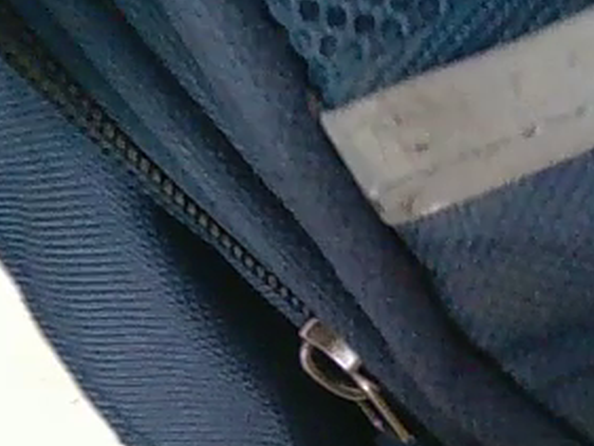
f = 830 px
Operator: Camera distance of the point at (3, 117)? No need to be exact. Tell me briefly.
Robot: In camera coordinates, the point at (3, 117) has a depth of 10 centimeters.
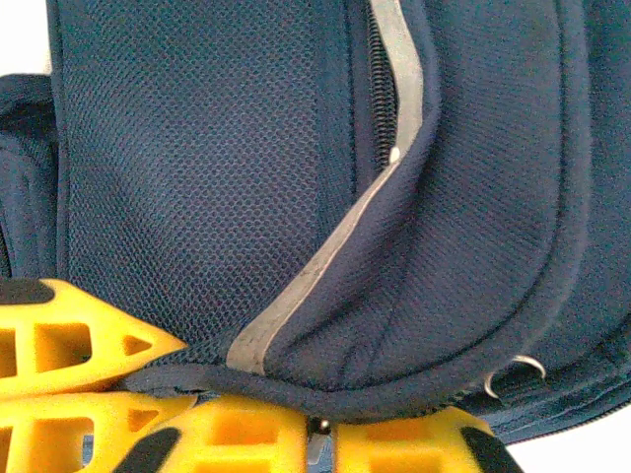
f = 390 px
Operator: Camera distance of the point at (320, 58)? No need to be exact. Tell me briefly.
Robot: In camera coordinates, the point at (320, 58) has a depth of 11 centimeters.
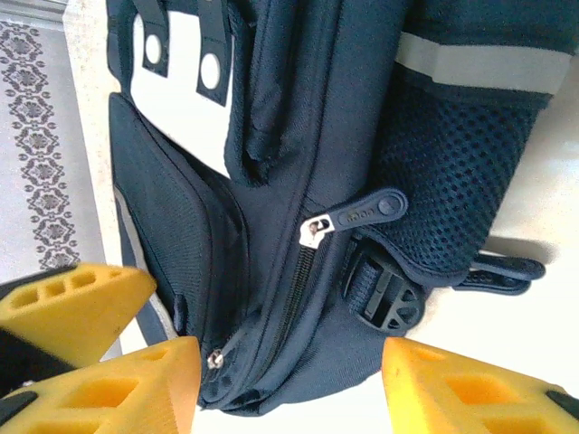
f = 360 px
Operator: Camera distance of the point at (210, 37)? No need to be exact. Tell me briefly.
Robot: In camera coordinates, the point at (210, 37) has a depth of 14 centimeters.
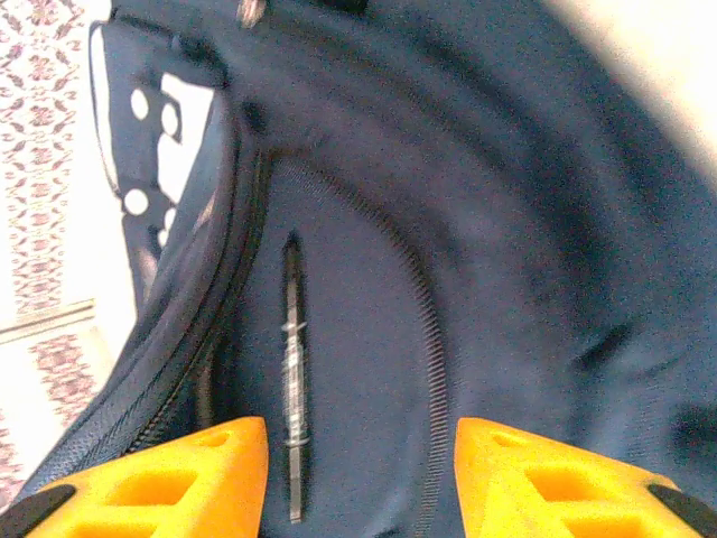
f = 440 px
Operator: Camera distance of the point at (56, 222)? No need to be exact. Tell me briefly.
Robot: In camera coordinates, the point at (56, 222) has a depth of 59 centimeters.
